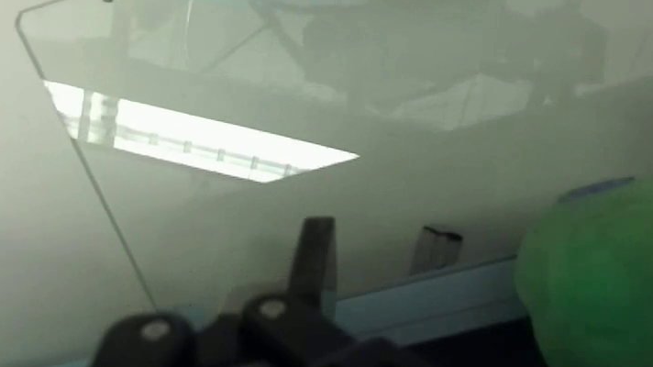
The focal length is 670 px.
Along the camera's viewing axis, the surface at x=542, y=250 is 0.19m out.
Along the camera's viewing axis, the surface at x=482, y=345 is 0.24m out.
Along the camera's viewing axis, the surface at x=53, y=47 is 0.27m out.
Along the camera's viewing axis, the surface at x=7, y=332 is 0.32m out.
